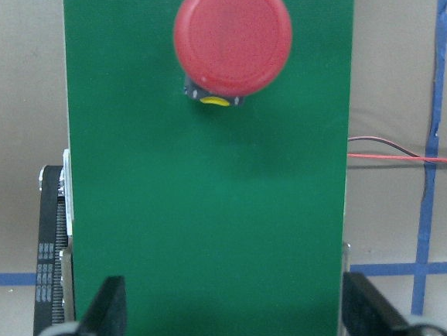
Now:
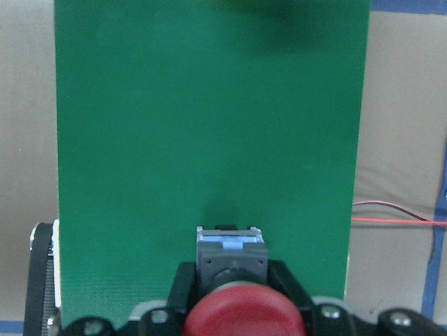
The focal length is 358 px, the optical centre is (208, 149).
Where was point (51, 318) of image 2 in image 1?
[63, 250]
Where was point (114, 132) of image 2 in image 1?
[121, 56]
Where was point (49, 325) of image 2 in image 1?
[61, 257]
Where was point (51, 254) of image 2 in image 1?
[61, 193]
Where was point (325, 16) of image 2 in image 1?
out of view
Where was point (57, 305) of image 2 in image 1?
[69, 234]
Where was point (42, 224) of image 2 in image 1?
[50, 166]
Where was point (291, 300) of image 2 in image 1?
on the gripper
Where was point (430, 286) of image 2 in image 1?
[424, 223]
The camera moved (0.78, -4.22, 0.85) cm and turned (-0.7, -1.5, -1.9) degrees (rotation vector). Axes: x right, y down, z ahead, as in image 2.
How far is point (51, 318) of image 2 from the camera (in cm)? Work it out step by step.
In image 1: (63, 250)
Lens distortion: small
Without the rotation = (63, 250) rotated by (0.7, 1.5, 1.9) degrees = (71, 240)
Parallax in y = 240 - 318 = -78 px
Pixels from centre = 240 - 149 = 91 px
Depth = (focal length × move down - pixels from centre × move ahead) / parallax = (358 × (-4.22) - 91 × 0.85) / (-78) = (-1510.76 - 77.35) / (-78) = -1588.11 / (-78) = 20.4 cm
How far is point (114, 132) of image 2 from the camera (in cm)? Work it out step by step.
In image 1: (121, 56)
Lens distortion: small
Without the rotation = (121, 56) rotated by (0.7, 1.5, 1.9) degrees = (134, 49)
Parallax in y = 49 - 132 = -83 px
Pixels from centre = 49 - 149 = -100 px
Depth = (focal length × move down - pixels from centre × move ahead) / parallax = (358 × (-4.22) - (-100) × 0.85) / (-83) = (-1510.76 - (-85)) / (-83) = -1425.76 / (-83) = 17.2 cm
